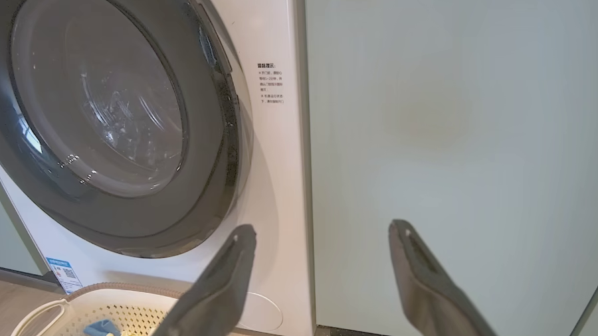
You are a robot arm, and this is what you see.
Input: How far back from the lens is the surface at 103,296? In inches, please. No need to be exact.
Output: 24
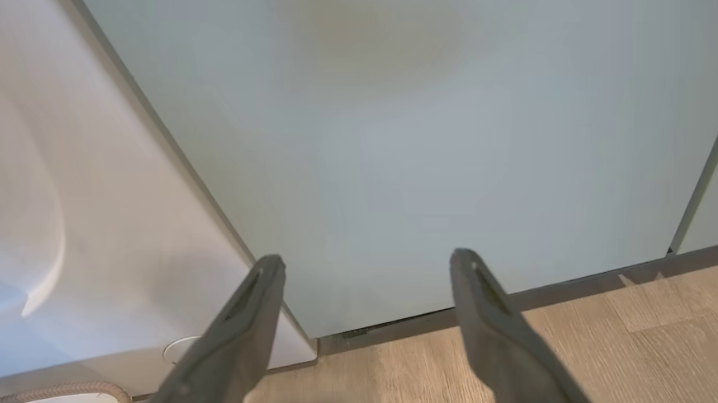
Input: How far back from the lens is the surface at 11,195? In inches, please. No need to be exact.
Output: 12
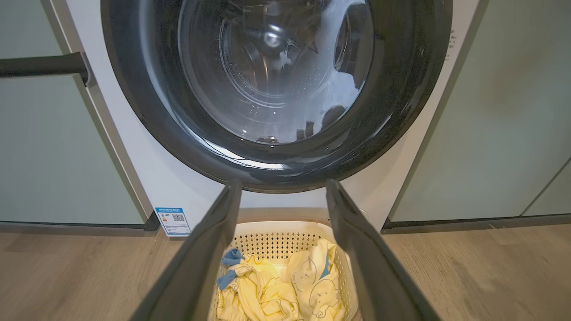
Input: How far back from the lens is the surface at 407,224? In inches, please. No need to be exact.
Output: 24
